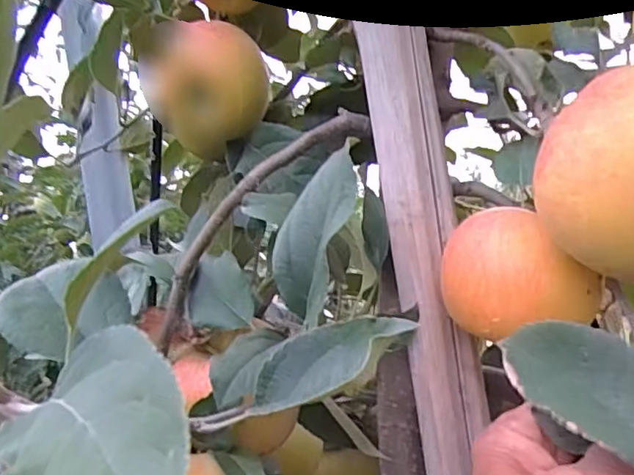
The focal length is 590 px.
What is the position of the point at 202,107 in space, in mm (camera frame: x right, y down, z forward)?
(-69, -79, 354)

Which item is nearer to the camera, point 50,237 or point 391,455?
point 391,455

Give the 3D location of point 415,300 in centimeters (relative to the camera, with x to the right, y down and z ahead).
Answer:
(5.2, 3.3, 31.1)

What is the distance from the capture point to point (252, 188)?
13.41 inches

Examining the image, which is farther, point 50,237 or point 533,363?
point 50,237

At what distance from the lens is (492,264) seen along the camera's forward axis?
256 mm

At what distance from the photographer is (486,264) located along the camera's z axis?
25.7cm

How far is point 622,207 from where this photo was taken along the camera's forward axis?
0.20m

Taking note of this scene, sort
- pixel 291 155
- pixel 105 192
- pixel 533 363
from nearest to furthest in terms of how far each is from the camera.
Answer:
1. pixel 533 363
2. pixel 291 155
3. pixel 105 192

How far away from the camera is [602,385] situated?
0.732 feet

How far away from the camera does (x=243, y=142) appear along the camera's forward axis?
389 mm

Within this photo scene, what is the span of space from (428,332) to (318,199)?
0.10m

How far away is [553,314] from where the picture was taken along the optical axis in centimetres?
25.1

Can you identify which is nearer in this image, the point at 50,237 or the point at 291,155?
the point at 291,155

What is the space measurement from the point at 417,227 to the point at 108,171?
705 mm

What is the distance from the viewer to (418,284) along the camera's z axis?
1.016ft

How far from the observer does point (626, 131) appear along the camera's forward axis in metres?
0.20

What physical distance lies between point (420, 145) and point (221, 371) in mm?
154

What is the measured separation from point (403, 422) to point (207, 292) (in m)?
0.14

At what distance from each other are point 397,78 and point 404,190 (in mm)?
59

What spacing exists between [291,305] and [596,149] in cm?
13.9

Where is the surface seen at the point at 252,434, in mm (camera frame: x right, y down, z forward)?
(-33, 101, 301)

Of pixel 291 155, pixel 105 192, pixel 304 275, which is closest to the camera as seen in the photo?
pixel 304 275
